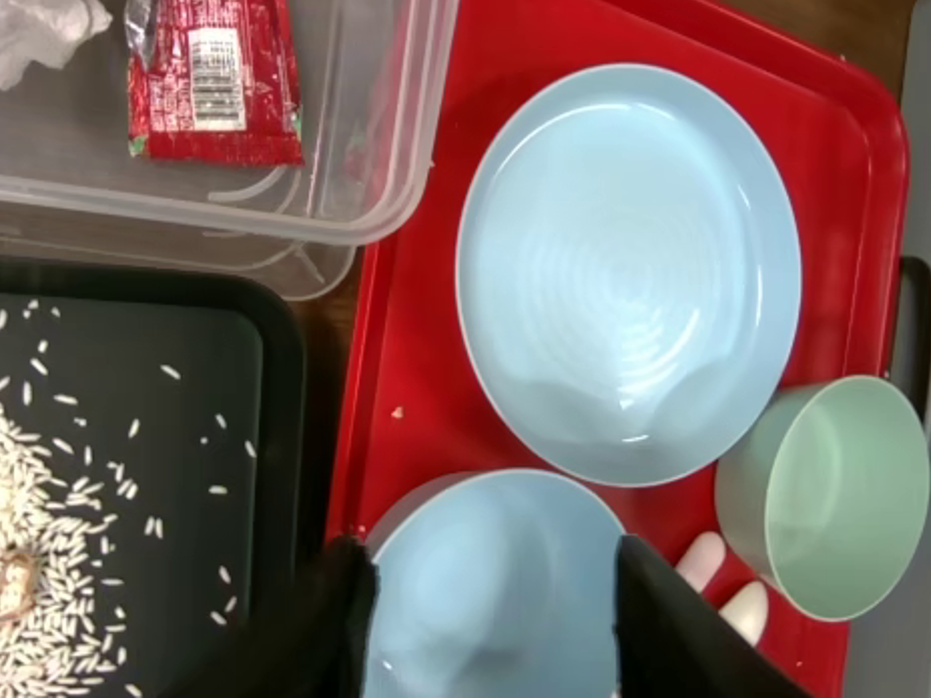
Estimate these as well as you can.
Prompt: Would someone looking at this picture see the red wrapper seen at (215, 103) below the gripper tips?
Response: No.

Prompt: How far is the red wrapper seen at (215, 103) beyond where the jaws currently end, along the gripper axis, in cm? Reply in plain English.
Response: Along where the gripper points, the separation between its tips and the red wrapper seen at (215, 103) is 16.2 cm.

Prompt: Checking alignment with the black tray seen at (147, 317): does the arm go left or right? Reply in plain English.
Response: The lateral correction needed for the black tray seen at (147, 317) is to the left.

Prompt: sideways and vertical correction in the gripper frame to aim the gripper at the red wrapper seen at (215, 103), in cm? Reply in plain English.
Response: The in-plane displacement from the gripper axis to the red wrapper seen at (215, 103) amounts to 9.4 cm left and 4.8 cm up.

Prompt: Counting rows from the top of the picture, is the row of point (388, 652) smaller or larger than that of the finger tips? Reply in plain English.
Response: The row number is larger for point (388, 652).

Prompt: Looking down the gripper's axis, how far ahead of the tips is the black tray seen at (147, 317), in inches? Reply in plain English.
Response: The axial distance from the jaws to the black tray seen at (147, 317) is 5.3 in.

